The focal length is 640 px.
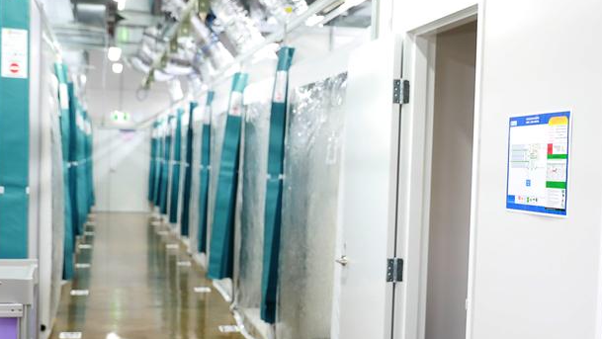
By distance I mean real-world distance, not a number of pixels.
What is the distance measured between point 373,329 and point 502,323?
0.94 meters

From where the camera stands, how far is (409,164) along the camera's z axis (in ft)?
8.98

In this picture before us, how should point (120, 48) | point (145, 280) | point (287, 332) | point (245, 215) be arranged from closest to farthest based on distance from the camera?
1. point (287, 332)
2. point (245, 215)
3. point (145, 280)
4. point (120, 48)

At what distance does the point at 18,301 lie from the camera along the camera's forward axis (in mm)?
2619

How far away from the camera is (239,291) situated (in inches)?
221

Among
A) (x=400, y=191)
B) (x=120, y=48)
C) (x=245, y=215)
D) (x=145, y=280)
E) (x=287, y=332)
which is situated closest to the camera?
(x=400, y=191)

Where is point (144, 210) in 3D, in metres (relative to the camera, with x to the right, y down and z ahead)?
(-3.73, 0.97, 15.26)

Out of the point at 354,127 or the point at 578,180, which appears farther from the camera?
the point at 354,127

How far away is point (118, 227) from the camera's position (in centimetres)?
1192

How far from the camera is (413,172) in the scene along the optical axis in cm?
274

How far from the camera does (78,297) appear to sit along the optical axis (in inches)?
246

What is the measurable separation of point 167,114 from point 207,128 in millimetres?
6004

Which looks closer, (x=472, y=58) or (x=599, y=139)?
(x=599, y=139)

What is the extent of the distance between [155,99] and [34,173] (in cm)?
1239

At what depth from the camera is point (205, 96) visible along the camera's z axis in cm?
879

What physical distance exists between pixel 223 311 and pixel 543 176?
450 cm

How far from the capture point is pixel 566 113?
5.55 feet

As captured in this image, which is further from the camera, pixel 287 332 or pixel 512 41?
pixel 287 332

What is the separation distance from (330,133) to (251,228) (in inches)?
73.3

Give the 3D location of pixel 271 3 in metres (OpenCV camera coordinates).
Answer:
(-0.23, -1.31, 5.04)

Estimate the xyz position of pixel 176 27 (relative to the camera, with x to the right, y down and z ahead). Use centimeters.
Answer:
(-144, -164, 736)

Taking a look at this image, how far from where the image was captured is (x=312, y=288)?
392cm

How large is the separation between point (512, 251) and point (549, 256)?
17 centimetres
